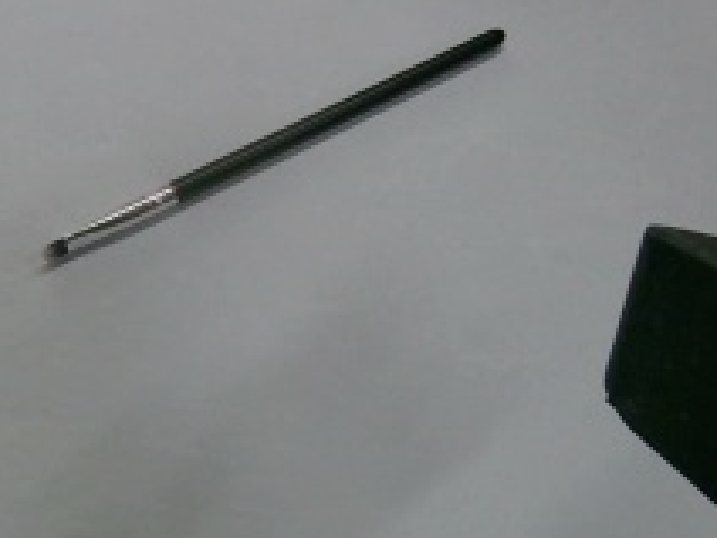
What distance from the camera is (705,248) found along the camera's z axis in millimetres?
88

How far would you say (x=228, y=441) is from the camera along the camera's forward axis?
0.155 m

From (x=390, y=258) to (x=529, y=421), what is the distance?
50 mm

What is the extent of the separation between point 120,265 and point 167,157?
0.035 m

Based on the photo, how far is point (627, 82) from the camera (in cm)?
23.7

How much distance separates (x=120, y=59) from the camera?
20.5 centimetres

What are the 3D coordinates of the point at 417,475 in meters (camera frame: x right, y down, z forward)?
(0.012, 0.045, 0.161)

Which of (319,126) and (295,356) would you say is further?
(319,126)

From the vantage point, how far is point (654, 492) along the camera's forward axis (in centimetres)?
17.1

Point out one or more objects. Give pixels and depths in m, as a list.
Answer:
- thin brush (299, 133): 0.201 m

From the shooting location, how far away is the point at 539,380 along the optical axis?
17.9 cm

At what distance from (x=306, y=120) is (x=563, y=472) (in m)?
0.109

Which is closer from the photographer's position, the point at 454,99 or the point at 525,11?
the point at 454,99

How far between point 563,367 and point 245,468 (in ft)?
0.259

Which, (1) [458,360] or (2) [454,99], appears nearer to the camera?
(1) [458,360]

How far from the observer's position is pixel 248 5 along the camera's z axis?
0.226m

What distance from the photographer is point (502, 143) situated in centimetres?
21.6

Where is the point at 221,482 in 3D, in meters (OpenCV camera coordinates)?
(-0.029, 0.045, 0.150)
